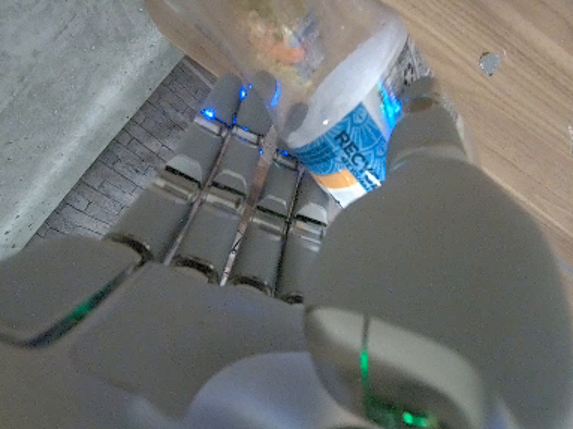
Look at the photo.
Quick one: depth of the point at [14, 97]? roughly 20.0 in
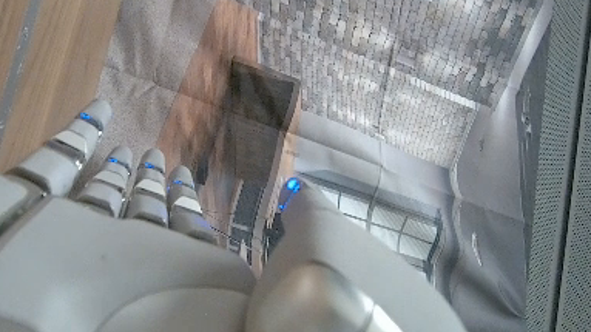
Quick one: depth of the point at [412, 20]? roughly 27.2 in
